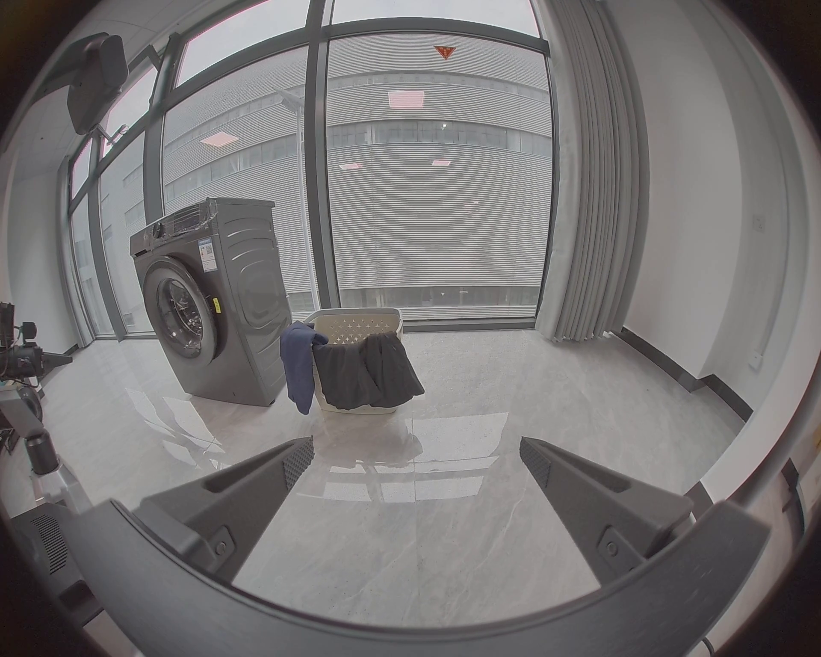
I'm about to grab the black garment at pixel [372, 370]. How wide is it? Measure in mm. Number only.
216
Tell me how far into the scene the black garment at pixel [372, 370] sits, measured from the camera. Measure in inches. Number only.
27
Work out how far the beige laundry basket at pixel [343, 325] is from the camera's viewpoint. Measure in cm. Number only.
92
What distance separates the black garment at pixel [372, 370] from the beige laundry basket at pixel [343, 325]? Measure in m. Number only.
0.33
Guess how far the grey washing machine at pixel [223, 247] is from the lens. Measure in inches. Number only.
23
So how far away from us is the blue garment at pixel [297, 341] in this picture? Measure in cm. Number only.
65
